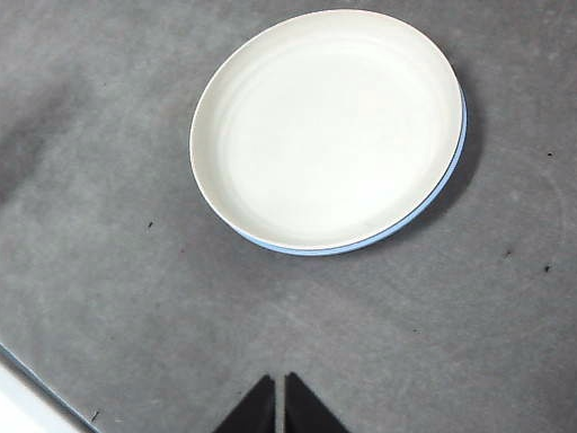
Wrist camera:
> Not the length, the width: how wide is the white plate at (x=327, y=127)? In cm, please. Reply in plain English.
Somewhere near 20.2 centimeters.
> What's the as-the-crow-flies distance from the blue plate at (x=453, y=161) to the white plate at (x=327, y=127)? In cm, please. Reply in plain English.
About 10.9 centimeters.
